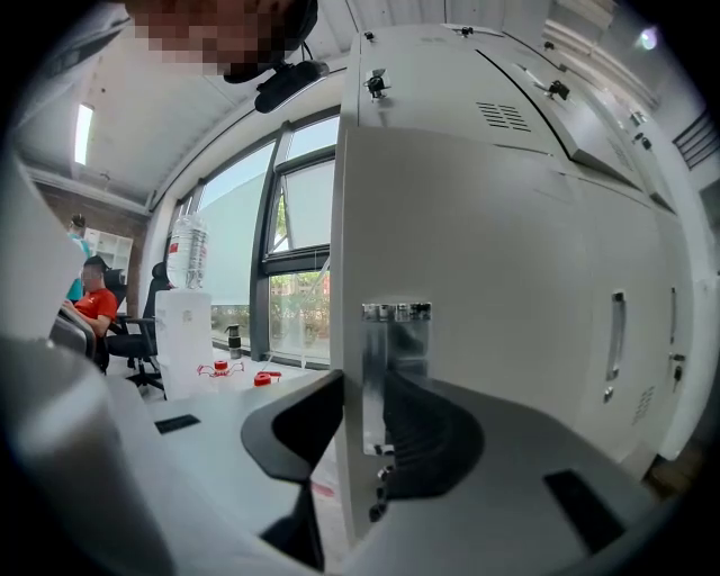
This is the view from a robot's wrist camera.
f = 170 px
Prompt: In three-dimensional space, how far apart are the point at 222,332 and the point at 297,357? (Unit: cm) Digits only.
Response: 93.5

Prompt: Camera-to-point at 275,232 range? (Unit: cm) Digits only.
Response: 118.2

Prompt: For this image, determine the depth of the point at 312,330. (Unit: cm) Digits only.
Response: 105.3

